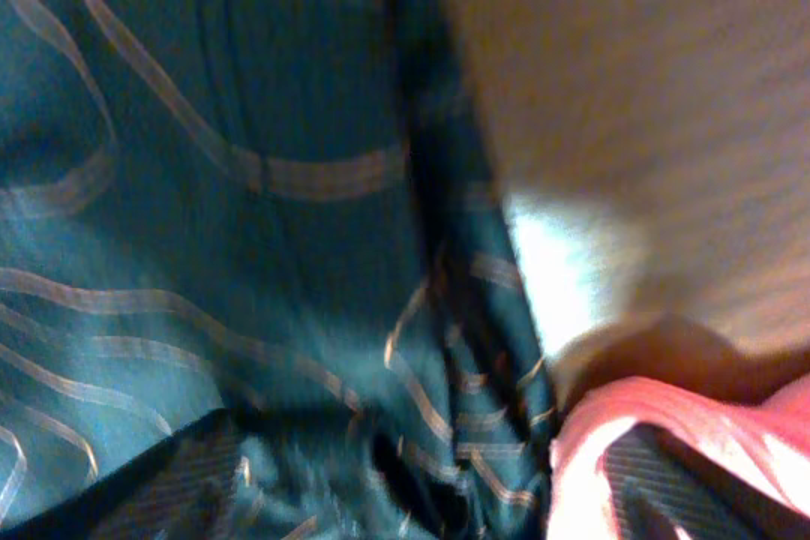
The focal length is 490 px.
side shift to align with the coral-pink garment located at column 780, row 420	right: 6 centimetres
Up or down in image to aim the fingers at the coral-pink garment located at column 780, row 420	up
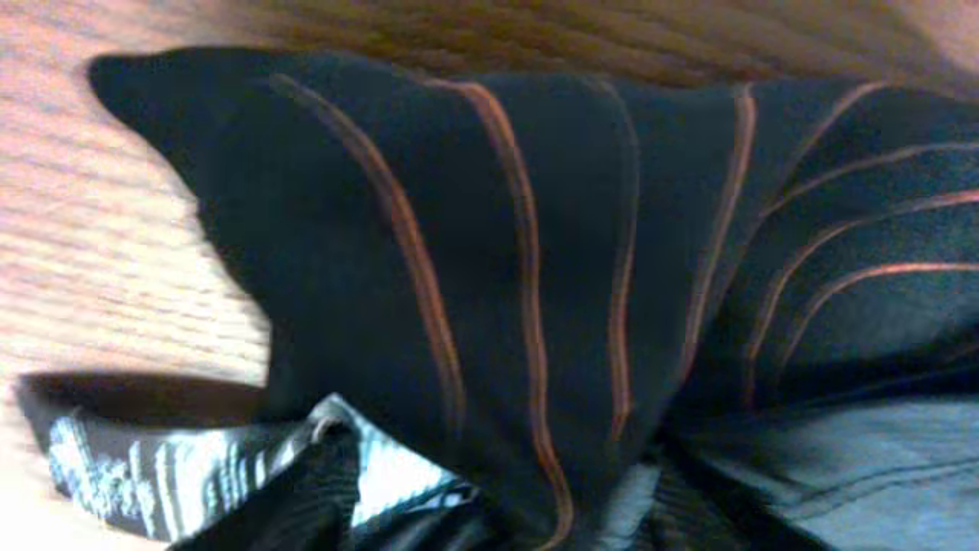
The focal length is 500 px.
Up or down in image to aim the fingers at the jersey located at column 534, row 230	up
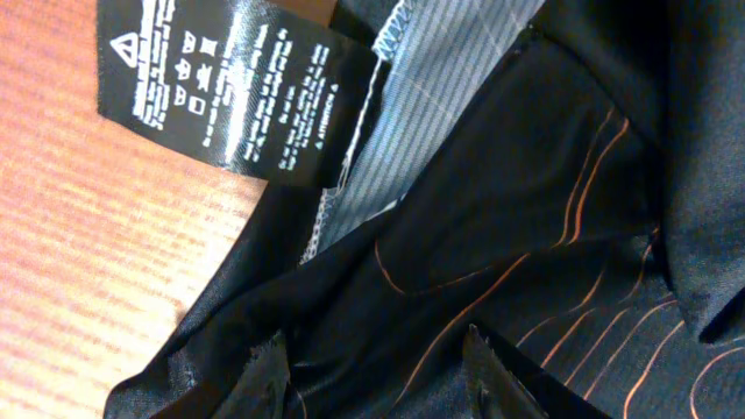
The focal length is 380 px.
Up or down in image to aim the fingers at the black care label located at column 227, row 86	up
